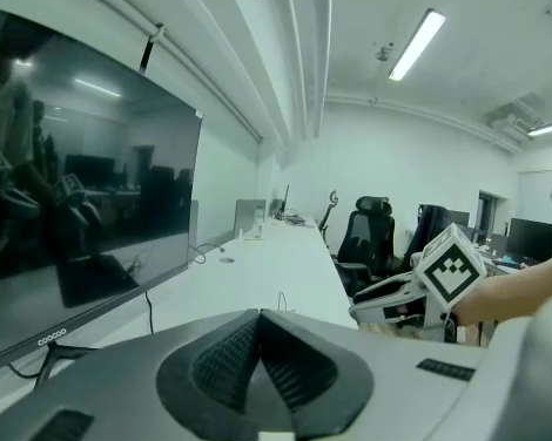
- Which is at less depth: the surface at (358, 191) or the surface at (283, 204)?
- The surface at (283, 204).
- the surface at (401, 170) further than 1.7 metres from cam
Reply YES or NO.
- YES.
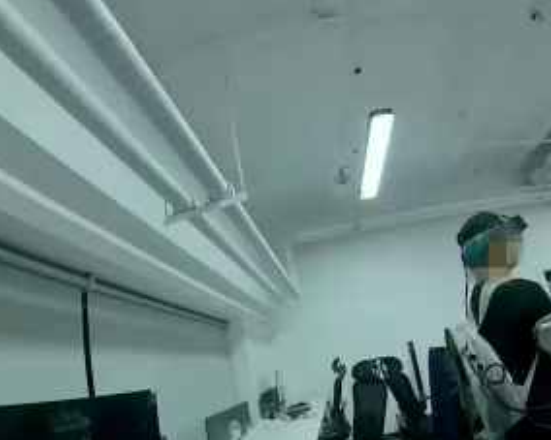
- Which is at less depth: the surface at (404, 216) or the surface at (214, 225)?
- The surface at (214, 225).
- the surface at (429, 245) further than 1.8 metres from cam
Reply YES or NO.
- YES.
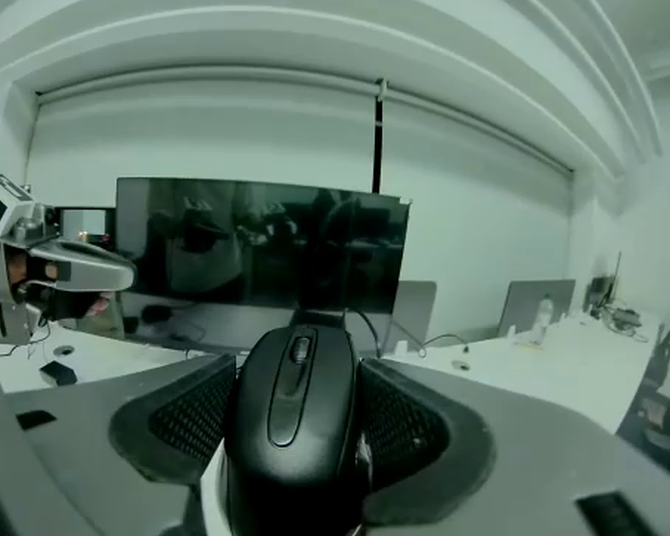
- Which is at less depth: the surface at (377, 80) or the surface at (446, 217)?
- The surface at (377, 80).
- the surface at (421, 296) further than 2 metres from cam
Reply YES or NO.
- NO.
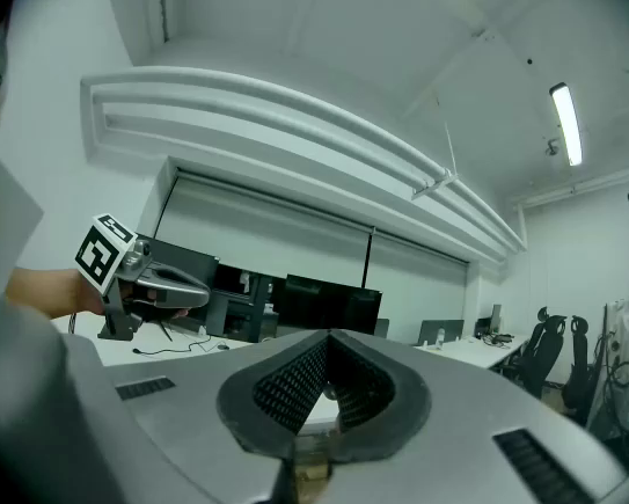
- Which is at less depth: the surface at (410, 306) or the surface at (474, 166)?
- The surface at (410, 306).
- the surface at (421, 253) further than 0.87 metres from cam
Reply YES or NO.
- YES.
